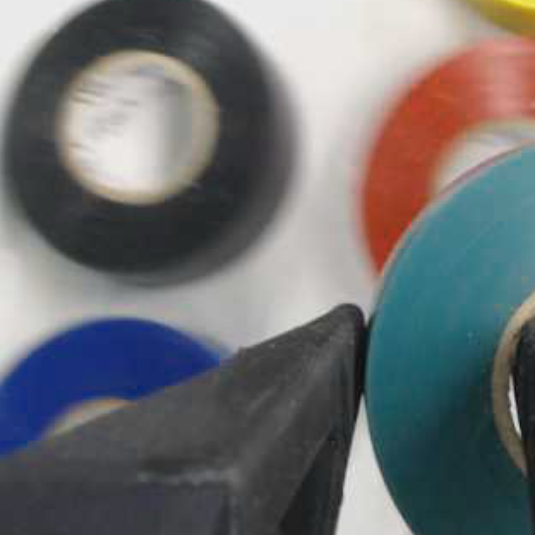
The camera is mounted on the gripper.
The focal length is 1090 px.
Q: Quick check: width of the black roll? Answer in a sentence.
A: To fit around the black roll, the fingers should spread 0.067 m.
